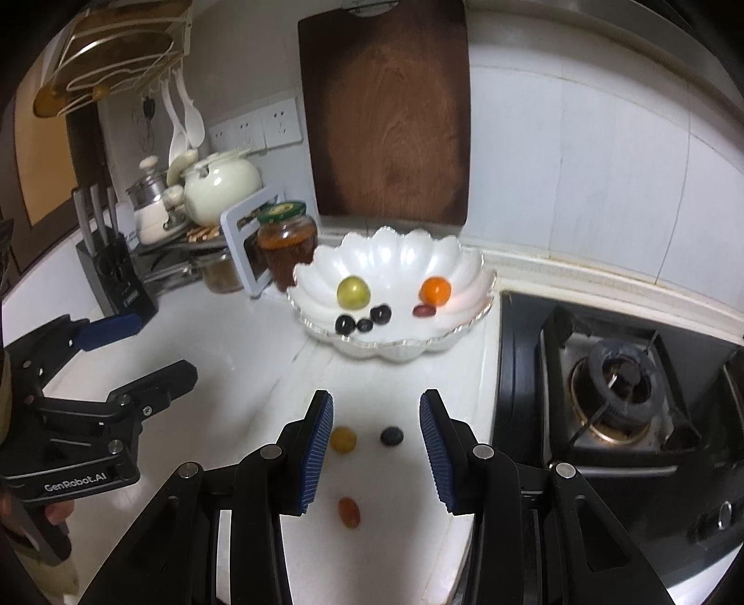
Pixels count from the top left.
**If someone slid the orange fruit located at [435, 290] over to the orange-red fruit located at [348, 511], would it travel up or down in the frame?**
Down.

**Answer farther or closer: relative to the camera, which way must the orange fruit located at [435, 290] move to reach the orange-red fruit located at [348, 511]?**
Closer.

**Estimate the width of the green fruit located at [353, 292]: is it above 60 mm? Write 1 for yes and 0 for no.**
0

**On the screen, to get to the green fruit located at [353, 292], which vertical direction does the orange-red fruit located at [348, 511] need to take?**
Up.

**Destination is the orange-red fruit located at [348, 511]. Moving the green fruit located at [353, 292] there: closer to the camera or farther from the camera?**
Closer.

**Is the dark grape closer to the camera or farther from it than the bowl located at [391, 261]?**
Closer.

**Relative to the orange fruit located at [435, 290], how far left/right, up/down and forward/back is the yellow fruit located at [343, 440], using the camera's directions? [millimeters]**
Left 113 mm, then down 154 mm, then back 140 mm.

